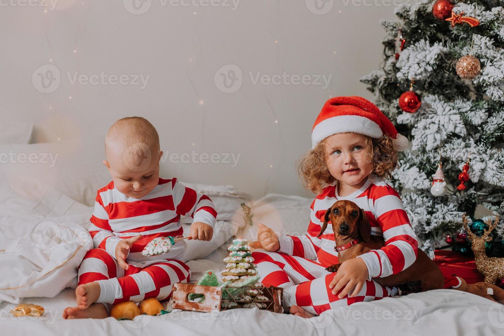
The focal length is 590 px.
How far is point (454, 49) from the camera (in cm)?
177.6
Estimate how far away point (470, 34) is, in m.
1.765
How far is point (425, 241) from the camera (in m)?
1.864
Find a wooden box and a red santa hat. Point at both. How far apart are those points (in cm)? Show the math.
Wooden box: pixel (222, 302), depth ≈ 114.5 cm
Red santa hat: pixel (355, 121), depth ≈ 132.5 cm
Difference in the image plane ≈ 47.0 cm
Depth difference = 132.5 - 114.5 = 18.0 cm
Straight-line distance = √(difference in the image plane² + depth difference²) = √(47.0² + 18.0²) = 50.3 cm
